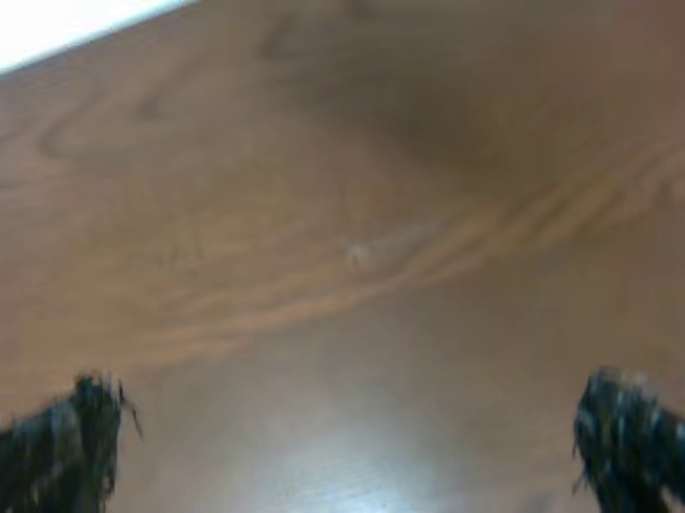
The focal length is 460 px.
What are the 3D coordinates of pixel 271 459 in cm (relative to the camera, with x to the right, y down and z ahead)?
(-5.8, 16.6, 37.7)

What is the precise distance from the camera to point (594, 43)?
0.41m

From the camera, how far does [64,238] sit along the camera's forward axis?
43.3 cm

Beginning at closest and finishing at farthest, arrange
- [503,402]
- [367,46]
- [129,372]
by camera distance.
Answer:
1. [503,402]
2. [129,372]
3. [367,46]

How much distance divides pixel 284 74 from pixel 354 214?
154 millimetres

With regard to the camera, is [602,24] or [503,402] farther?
[602,24]

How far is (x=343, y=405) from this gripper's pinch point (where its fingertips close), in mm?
297

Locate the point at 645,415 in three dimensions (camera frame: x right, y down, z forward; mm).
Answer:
(48, 25, 73)

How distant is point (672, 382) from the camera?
0.35m

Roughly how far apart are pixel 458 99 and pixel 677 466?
1.292 ft

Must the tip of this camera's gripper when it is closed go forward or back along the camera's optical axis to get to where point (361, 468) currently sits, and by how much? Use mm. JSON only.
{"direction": "forward", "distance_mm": 273}

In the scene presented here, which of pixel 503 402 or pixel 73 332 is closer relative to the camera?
pixel 503 402

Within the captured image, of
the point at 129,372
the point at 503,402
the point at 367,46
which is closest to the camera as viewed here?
the point at 503,402

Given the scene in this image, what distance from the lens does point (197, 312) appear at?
0.41 m

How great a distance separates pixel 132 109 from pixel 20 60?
0.448ft

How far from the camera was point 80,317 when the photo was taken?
41.7 centimetres

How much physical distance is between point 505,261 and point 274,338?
204 mm

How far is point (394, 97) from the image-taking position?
1.380 ft

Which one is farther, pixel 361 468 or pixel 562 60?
pixel 562 60

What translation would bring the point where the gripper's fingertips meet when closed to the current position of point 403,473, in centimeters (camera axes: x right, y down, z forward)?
(4.9, 13.7, 26.9)

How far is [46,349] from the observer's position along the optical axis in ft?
1.36

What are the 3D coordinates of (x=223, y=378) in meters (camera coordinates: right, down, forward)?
(-0.102, 0.104, 0.393)

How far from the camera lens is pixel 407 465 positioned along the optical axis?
0.36m

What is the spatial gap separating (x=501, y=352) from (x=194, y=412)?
25.9 cm

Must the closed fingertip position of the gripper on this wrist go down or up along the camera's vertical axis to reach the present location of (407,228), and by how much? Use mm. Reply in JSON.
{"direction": "up", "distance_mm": 58}

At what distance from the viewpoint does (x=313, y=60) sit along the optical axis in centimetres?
43.6

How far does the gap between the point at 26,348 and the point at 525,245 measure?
0.45 metres
